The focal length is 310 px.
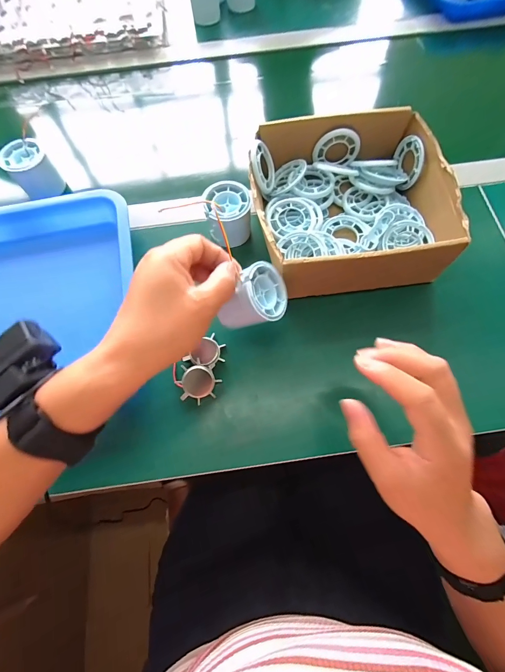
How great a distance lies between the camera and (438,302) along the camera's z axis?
1.442ft

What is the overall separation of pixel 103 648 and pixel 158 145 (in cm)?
122.3

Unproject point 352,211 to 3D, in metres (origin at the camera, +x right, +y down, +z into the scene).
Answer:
(0.122, -0.152, 0.381)

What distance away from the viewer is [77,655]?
0.73 m

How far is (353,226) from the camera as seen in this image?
1.234 ft

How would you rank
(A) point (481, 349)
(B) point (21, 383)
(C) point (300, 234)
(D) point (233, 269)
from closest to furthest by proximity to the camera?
(B) point (21, 383) → (D) point (233, 269) → (C) point (300, 234) → (A) point (481, 349)

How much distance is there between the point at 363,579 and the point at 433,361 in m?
0.31

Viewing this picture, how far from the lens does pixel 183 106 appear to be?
61.4 cm

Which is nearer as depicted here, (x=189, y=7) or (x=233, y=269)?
(x=233, y=269)

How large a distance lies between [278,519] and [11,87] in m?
0.83

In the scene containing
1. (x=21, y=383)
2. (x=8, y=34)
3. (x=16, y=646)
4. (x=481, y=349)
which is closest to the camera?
(x=21, y=383)

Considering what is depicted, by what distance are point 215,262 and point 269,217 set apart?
139 millimetres

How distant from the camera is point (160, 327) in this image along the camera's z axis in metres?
0.21

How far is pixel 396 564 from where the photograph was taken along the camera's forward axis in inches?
14.56

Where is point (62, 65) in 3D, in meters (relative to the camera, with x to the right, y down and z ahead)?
(-0.319, -0.453, 0.523)

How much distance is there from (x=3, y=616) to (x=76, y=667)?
27.4cm

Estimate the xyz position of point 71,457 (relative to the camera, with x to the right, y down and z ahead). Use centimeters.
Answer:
(-12.3, 8.3, 21.4)

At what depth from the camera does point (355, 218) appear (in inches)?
14.83

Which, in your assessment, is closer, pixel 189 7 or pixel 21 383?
pixel 21 383

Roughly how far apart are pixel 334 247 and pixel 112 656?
3.733 feet

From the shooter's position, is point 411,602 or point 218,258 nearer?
point 218,258

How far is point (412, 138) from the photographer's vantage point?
1.206ft

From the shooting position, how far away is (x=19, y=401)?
7.79 inches
